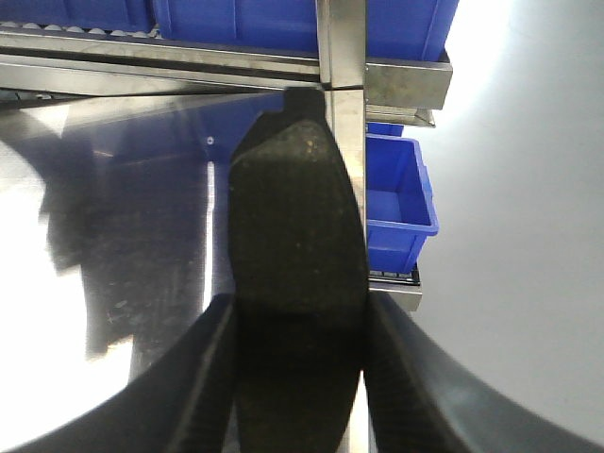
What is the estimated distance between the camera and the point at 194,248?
17.68 inches

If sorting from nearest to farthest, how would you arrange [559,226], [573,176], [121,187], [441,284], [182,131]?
[121,187], [182,131], [441,284], [559,226], [573,176]

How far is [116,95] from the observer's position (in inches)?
27.21

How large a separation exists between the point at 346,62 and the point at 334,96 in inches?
1.85

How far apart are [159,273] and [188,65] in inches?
15.36

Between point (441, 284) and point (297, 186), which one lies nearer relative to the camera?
point (297, 186)

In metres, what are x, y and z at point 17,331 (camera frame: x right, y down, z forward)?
(-0.237, 0.101, 0.393)

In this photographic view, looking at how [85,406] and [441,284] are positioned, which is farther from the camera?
[441,284]

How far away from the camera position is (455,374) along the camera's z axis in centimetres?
8.1

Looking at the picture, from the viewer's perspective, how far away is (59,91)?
2.280 ft

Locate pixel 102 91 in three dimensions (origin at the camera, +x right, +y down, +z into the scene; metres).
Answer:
(-0.292, -0.177, 0.689)

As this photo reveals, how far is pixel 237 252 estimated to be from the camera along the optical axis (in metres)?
0.112

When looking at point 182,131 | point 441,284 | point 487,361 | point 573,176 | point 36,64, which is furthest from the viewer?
point 573,176

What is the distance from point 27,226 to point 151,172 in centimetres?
13.8

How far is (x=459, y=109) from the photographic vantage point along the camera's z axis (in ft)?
6.812

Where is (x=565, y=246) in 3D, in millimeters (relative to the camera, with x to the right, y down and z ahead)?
(882, 119, 1561)

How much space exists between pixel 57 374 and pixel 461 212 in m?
1.551

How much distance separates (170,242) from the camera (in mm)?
459

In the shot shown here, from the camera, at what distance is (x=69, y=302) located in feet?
1.353

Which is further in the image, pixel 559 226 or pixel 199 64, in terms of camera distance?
pixel 559 226

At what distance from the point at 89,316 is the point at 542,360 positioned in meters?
1.270

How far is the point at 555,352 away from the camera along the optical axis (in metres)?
1.307

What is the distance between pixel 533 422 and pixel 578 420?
1379 mm
